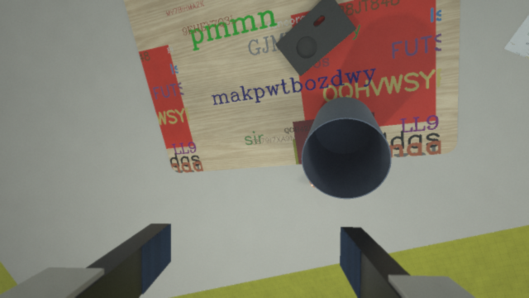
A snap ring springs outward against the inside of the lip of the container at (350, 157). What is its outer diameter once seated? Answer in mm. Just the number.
85
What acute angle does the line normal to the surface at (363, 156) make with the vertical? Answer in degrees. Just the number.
90
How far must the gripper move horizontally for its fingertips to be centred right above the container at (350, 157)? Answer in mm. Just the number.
54
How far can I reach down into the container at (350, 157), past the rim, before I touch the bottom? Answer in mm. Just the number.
141
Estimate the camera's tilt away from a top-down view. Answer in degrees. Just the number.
24
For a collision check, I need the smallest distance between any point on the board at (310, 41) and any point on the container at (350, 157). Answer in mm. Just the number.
54
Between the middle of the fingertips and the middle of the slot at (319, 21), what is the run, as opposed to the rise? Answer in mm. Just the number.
153
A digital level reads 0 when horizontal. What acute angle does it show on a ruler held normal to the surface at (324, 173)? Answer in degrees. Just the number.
0
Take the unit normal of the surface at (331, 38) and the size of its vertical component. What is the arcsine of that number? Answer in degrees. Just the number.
90
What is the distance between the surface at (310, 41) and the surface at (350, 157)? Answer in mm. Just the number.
173
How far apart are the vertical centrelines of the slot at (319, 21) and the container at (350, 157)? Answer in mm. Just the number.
150
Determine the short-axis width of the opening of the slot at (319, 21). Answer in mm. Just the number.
8
